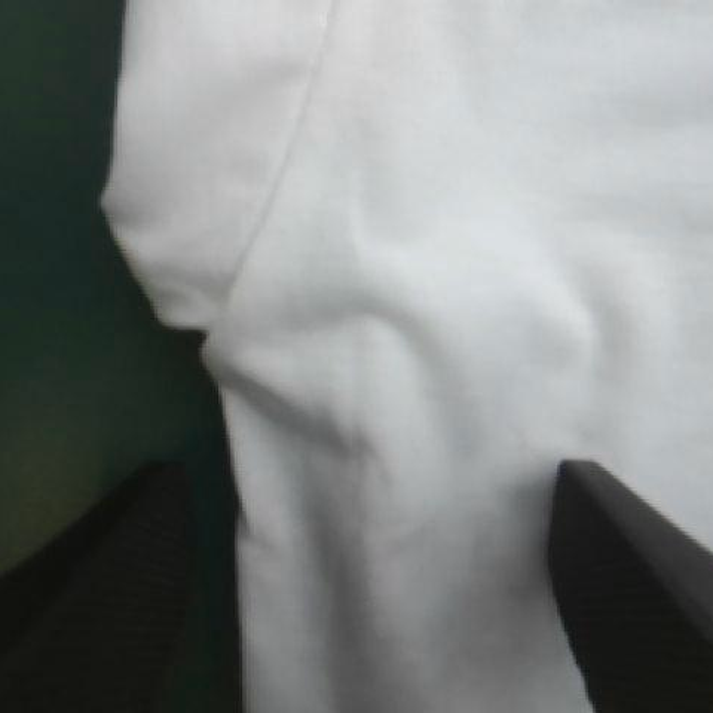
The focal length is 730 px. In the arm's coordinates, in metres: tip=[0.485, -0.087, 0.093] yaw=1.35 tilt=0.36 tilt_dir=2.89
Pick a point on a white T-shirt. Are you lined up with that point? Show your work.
White T-shirt: at (476, 244)
Where the gripper would land: (379, 512)
Offset right in the image ≈ 0.018 m
Offset up in the image ≈ 0.044 m
Image right, in the arm's axes = (cos(yaw), sin(yaw)) = (cos(1.35), sin(1.35)) = (0.219, 0.976)
Image up, in the arm's axes = (-sin(yaw), cos(yaw)) = (-0.976, 0.219)
Move = offset right × image right + offset up × image up = 0.018 × (0.219, 0.976) + 0.044 × (-0.976, 0.219) = (-0.039, 0.027) m
New position = tip + move = (0.485, -0.087) + (-0.039, 0.027) = (0.446, -0.060) m
Distance to move = √((-0.039)² + 0.027²) = 0.047 m
Lined up (within 0.02 m)? 0.047 ≥ 0.02, so no
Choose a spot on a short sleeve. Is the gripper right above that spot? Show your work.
Short sleeve: at (199, 67)
Where the gripper would land: (379, 512)
Offset right in the image ≈ -0.026 m
Offset up in the image ≈ 0.072 m
Image right, in the arm's axes = (cos(yaw), sin(yaw)) = (cos(1.35), sin(1.35)) = (0.219, 0.976)
Image up, in the arm's axes = (-sin(yaw), cos(yaw)) = (-0.976, 0.219)
Move = offset right × image right + offset up × image up = -0.026 × (0.219, 0.976) + 0.072 × (-0.976, 0.219) = (-0.076, -0.010) m
New position = tip + move = (0.485, -0.087) + (-0.076, -0.010) = (0.409, -0.097) m
Distance to move = √((-0.076)² + (-0.010)²) = 0.077 m
Lined up (within 0.02 m)? 0.077 ≥ 0.02, so no
